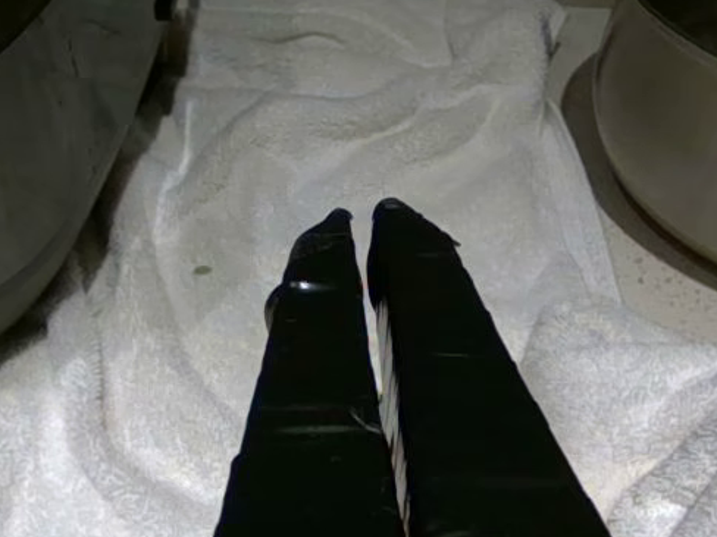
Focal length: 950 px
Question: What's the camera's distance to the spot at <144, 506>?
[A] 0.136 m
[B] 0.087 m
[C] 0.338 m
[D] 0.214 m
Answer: [C] 0.338 m

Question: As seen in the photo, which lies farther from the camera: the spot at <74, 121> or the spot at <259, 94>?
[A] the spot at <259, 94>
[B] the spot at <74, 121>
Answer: [A] the spot at <259, 94>

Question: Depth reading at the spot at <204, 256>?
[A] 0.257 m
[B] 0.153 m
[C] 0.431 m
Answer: [C] 0.431 m

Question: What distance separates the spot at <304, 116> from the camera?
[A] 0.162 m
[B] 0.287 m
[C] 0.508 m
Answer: [C] 0.508 m

